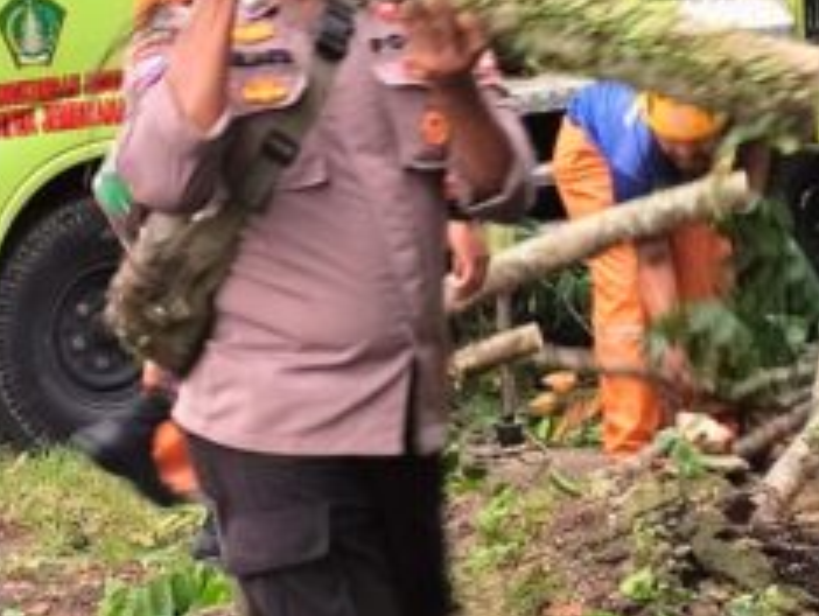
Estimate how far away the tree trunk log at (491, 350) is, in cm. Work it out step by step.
Endpoints: (450, 366), (542, 334)
True size: about 26.5 cm
Apparent size = sqrt((542 - 450)^2 + (366 - 334)^2) = 97 px
Focal length: about 2360 px
Depth = focal length * true size / apparent size = 2360 * 26.5 / 97 = 644.7 cm
